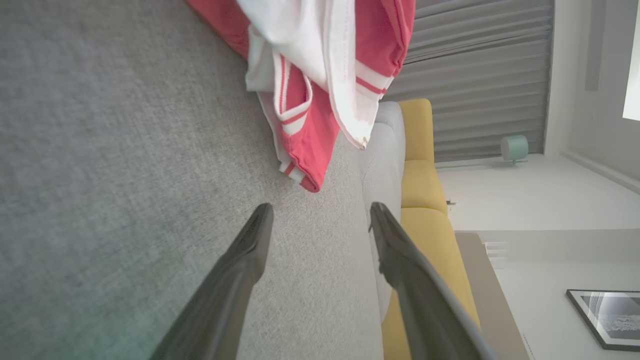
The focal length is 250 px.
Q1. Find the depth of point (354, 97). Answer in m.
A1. That's 0.175 meters.

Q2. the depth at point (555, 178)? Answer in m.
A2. Estimated at 2.426 meters.

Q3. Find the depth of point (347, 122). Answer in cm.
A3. It's roughly 16.6 centimeters from the lens.

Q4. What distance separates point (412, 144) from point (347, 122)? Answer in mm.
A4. My estimate is 2820 millimeters.

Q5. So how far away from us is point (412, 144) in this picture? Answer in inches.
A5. Maybe 108.3 inches.

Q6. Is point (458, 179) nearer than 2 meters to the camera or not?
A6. no

